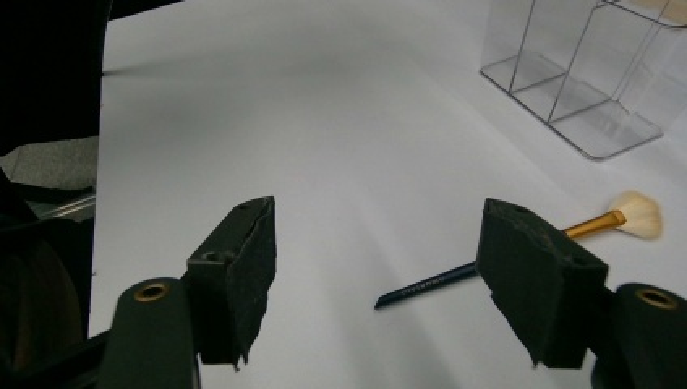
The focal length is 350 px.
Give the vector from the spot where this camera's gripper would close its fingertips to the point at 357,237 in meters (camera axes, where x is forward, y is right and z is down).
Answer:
(0.100, 0.000, 0.019)

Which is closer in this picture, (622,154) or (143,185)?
(622,154)

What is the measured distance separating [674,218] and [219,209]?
0.889ft

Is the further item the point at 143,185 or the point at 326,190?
the point at 143,185

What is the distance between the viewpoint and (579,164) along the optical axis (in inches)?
8.80

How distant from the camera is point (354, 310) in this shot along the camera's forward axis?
18.4cm

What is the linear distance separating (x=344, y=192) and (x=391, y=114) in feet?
0.28

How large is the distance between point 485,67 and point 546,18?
78 mm

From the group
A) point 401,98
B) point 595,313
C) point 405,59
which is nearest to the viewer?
point 595,313

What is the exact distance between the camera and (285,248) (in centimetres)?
21.4

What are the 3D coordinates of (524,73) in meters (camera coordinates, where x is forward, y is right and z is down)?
(0.251, 0.130, -0.086)

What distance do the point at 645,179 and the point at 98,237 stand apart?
0.35 m

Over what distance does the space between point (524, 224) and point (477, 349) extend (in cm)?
10.9

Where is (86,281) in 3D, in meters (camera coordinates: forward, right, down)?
(0.333, -0.244, 0.083)

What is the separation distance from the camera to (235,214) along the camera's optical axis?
0.297ft

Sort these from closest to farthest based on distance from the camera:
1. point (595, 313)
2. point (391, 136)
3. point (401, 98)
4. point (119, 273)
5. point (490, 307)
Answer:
1. point (595, 313)
2. point (490, 307)
3. point (119, 273)
4. point (391, 136)
5. point (401, 98)

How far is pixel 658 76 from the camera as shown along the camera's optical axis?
0.585ft

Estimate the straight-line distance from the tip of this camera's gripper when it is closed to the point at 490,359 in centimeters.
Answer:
10.3

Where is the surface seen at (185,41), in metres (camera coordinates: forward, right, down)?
(0.406, -0.183, -0.178)

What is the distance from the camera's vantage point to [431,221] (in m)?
0.21

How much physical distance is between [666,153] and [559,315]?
229 millimetres

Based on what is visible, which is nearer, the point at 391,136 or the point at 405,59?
the point at 391,136

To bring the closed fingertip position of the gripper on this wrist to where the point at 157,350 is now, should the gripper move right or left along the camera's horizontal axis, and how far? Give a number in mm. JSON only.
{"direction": "left", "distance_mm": 37}

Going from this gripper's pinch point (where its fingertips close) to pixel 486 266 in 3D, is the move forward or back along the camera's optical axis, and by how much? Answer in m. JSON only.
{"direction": "back", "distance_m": 0.021}

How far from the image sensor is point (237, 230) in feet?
0.27

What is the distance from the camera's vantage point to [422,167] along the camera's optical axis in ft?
0.79

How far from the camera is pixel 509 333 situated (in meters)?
0.17
